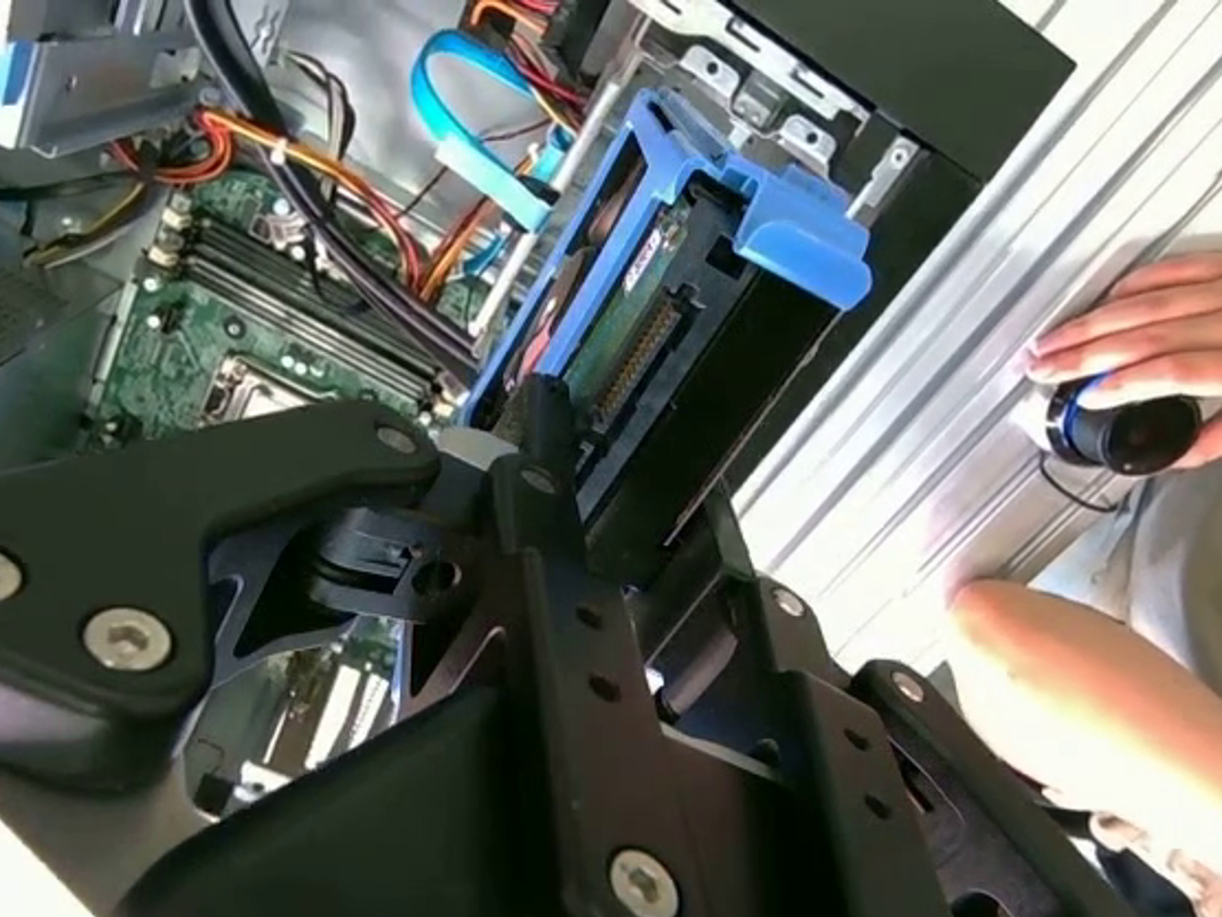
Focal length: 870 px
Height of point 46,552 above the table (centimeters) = 37.7
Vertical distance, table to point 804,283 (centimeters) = 31.4
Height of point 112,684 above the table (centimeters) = 38.8
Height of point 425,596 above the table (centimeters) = 33.9
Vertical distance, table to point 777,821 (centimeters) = 37.5
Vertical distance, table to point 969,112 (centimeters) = 17.5
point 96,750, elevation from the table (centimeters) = 39.0
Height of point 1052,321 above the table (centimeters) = 0.0
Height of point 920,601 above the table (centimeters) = 0.0
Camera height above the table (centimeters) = 43.5
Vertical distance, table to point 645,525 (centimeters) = 31.3
